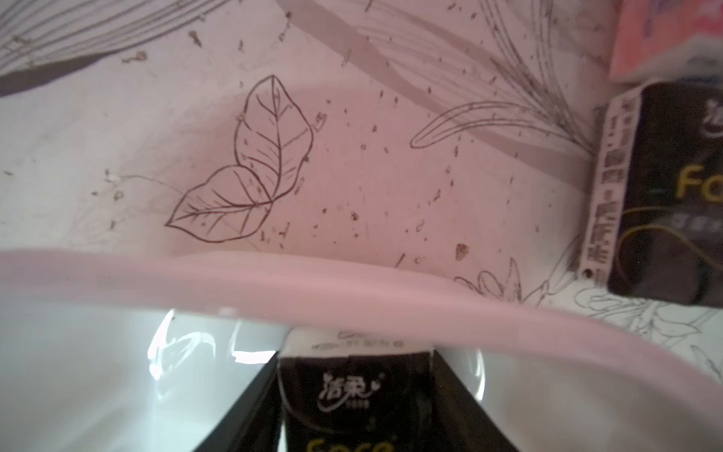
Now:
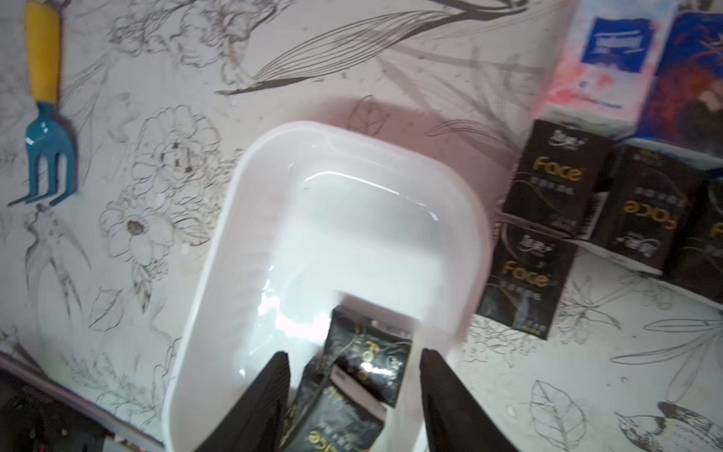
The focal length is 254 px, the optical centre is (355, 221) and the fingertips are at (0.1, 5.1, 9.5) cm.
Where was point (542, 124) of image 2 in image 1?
[674, 94]
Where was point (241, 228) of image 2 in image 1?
out of view
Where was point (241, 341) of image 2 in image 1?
out of view
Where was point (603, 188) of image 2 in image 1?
out of view
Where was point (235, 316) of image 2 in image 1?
out of view
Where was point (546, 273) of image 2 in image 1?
out of view
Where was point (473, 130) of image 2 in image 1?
[503, 121]
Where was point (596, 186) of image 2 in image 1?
out of view
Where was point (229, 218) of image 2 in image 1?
out of view
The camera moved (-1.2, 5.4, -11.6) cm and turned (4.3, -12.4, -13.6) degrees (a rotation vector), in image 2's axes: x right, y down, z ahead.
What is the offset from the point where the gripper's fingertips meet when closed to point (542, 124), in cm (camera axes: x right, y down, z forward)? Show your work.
In image 1: (674, 94)
Lens distortion: small
With the camera's turn undone = (674, 94) rotated by (-4.3, 12.4, 13.6) degrees = (890, 185)
Disparity in x = 890 − 542 = 348 px
Pixels from centre = 890 − 355 = 535 px
Depth = (focal length × move right − pixels from centre × move ahead) ÷ disparity = (254 × (-1.2) − 535 × (-11.6)) ÷ 348 = (-304.8 − (-6206)) ÷ 348 = 5901.2 ÷ 348 = 17.0 cm
Right of the camera ≈ 12.6 cm
Down from the camera ≈ -6.0 cm
From the fingertips = (right, down, depth) − fingertips = (12.6, -6.0, 17.0) − (0.1, 5.1, 9.5) = (12.5, -11.1, 7.5) cm
Between the fingers? no
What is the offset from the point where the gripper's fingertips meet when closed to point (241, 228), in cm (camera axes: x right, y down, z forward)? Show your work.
In image 1: out of view, so can't triangulate
Depth by eye ≈ 18.7 cm
Right of the camera = (x − centre x) × depth ÷ focal length = (241 − 355) × 18.7 ÷ 254 = -8.4 cm
Down from the camera = (y − centre y) × depth ÷ focal length = (228 − 221) × 18.7 ÷ 254 = 0.5 cm
From the fingertips = (right, down, depth) − fingertips = (-8.4, 0.5, 18.7) − (0.1, 5.1, 9.5) = (-8.5, -4.6, 9.2) cm
Between the fingers? no
